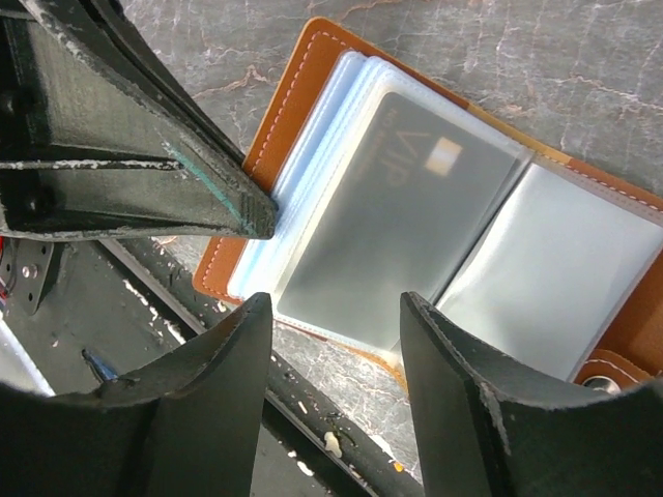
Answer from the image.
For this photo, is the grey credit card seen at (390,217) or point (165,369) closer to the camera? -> Point (165,369)
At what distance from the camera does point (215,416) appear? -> 8 centimetres
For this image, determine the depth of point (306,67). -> 13 centimetres
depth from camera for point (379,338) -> 17 centimetres
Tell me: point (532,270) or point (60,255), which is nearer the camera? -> Point (532,270)
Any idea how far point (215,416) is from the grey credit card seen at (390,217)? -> 9 centimetres
